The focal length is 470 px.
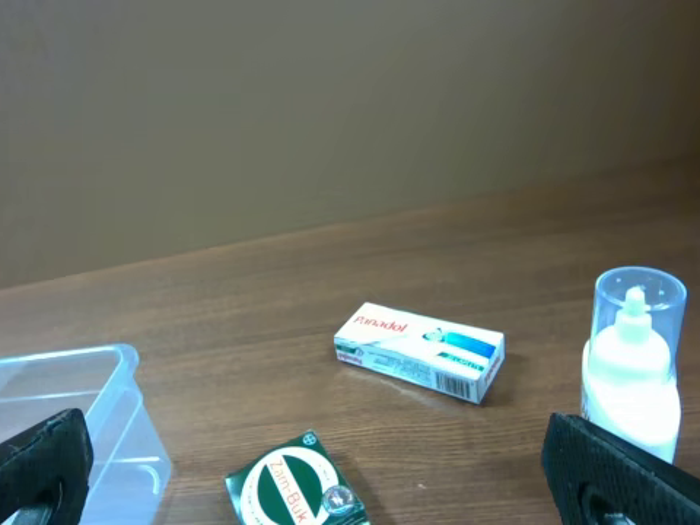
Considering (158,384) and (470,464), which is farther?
(158,384)

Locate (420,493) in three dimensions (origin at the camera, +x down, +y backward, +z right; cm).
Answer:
(13.4, -27.5, 4.1)

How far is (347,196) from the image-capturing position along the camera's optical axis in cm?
61.5

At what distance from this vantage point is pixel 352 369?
378 millimetres

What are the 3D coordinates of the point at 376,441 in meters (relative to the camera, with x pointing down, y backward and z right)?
(0.118, -0.314, 0.018)

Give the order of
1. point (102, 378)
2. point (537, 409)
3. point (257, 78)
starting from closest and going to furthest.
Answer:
1. point (102, 378)
2. point (537, 409)
3. point (257, 78)

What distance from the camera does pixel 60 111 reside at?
546 millimetres

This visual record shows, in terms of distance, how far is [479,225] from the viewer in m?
0.55

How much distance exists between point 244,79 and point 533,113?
34.4 cm

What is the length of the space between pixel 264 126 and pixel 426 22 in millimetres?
216

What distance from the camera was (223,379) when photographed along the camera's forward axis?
0.40m

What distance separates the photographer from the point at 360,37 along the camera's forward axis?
20.59 inches

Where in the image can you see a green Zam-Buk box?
[298, 483]

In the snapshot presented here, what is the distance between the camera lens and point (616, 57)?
547mm

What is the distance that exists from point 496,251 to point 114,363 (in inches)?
14.67

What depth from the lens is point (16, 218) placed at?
2.001ft

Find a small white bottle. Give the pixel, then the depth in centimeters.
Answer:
(633, 363), 18.3 centimeters

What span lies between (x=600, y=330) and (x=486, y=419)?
0.451 feet

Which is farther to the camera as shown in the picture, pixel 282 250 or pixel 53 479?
pixel 282 250
